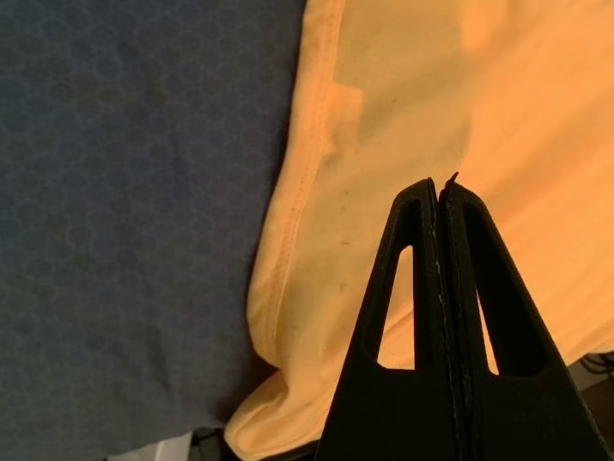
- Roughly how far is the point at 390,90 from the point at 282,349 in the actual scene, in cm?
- 11.0 centimetres
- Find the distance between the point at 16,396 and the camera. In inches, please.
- 8.1 inches
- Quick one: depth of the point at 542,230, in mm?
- 284 millimetres
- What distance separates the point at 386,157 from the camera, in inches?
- 8.6 inches
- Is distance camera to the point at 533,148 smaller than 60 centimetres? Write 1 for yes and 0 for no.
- 1
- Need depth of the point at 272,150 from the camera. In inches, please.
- 8.1 inches
